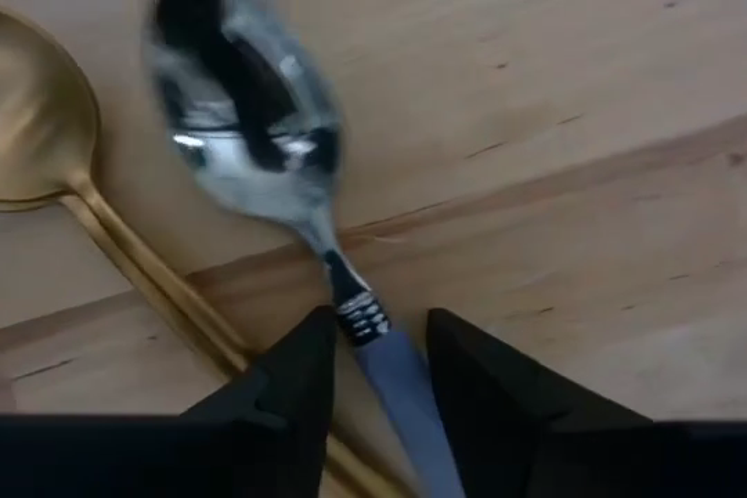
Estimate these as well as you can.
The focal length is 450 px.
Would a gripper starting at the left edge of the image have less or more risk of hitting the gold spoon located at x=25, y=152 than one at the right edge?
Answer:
more
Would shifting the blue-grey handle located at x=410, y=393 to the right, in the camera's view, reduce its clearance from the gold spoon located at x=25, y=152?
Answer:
no
